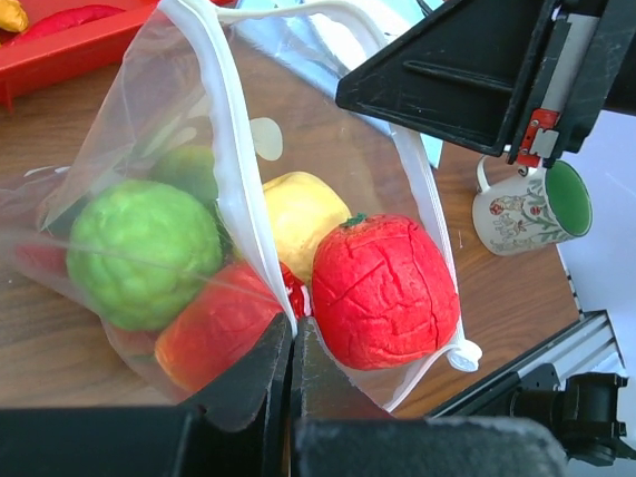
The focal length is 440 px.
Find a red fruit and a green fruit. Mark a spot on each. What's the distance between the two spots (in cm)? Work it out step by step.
Red fruit: pixel (383, 293), depth ≈ 17.6 cm
Green fruit: pixel (146, 249), depth ≈ 19.8 cm
Gap in the image plane ≈ 10.7 cm
Depth gap = 19.8 - 17.6 = 2.2 cm
Total distance = √(gap in the image plane² + depth gap²) = √(10.7² + 2.2²) = 10.9 cm
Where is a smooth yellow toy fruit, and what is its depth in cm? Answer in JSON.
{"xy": [306, 208], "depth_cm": 21.9}
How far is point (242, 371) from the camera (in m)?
0.092
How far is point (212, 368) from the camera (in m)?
0.179
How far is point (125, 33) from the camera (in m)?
0.322
